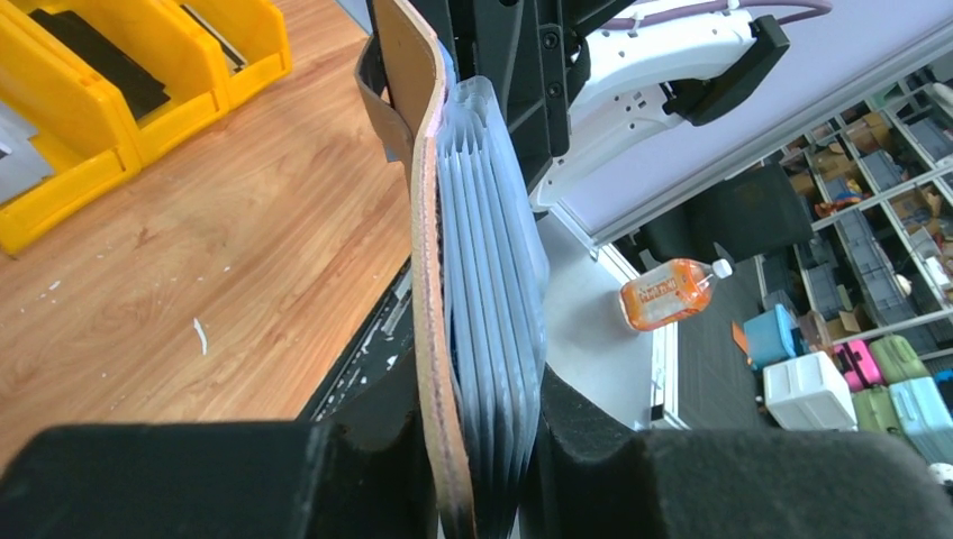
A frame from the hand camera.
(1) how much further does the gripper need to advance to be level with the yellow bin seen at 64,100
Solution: 25.7 centimeters.
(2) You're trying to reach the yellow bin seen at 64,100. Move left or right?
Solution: Left, judging by the image.
